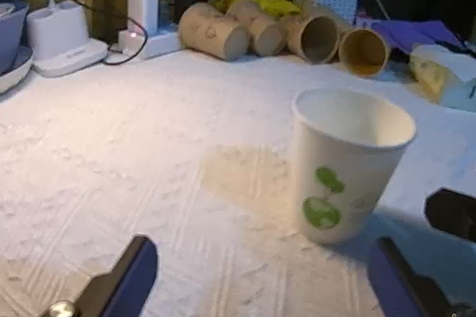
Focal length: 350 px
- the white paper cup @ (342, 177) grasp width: 0.058 meters
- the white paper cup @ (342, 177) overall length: 0.092 meters
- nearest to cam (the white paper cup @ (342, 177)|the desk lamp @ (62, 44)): The white paper cup
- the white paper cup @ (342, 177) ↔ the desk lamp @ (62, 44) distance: 0.409 meters
